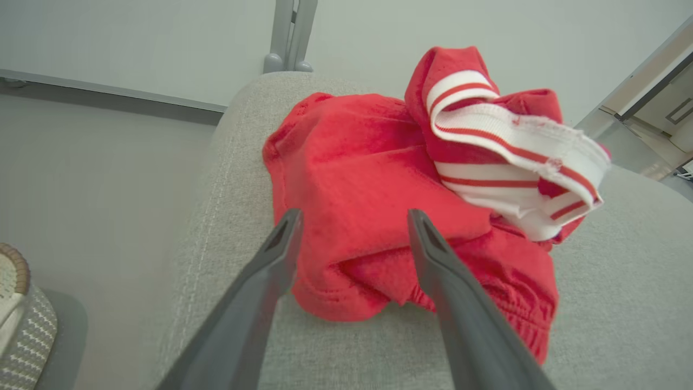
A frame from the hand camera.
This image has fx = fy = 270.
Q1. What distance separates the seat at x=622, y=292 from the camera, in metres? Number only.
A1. 0.228

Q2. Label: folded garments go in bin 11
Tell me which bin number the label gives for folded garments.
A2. The label says folded garments go in bin 11.

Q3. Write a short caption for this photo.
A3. Crumpled garment on a grey cushioned surface

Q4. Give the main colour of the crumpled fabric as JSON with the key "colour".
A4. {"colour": "red"}

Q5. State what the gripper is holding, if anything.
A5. Nothing, its jaws are open

